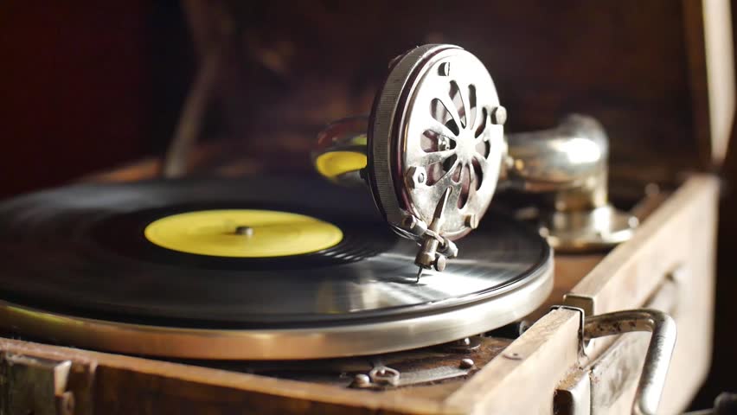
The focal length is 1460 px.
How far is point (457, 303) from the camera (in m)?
0.445
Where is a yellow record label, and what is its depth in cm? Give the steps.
Location: (242, 233)
Endpoints: (144, 232), (341, 235)
Span in pixels = √((341 - 144)² + (235 - 232)²) = 197 px
Physical span ≈ 7.2 cm
Depth = focal length × physical span / span in pixels = 1460 × 7.2 / 197 = 53.4 cm
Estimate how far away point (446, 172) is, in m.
0.466
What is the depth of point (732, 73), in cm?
68.5
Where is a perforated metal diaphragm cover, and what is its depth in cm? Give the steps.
Location: (436, 138)
Endpoints: (439, 45), (441, 232)
Span in pixels = √((441 - 439)² + (232 - 45)²) = 187 px
Physical span ≈ 5.9 cm
Depth = focal length × physical span / span in pixels = 1460 × 5.9 / 187 = 46.1 cm
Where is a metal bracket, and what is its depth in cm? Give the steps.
Location: (580, 325)
Endpoints: (567, 305), (586, 354)
Span in pixels = √((586 - 567)² + (354 - 305)²) = 53 px
Physical span ≈ 1.7 cm
Depth = focal length × physical span / span in pixels = 1460 × 1.7 / 53 = 46.8 cm
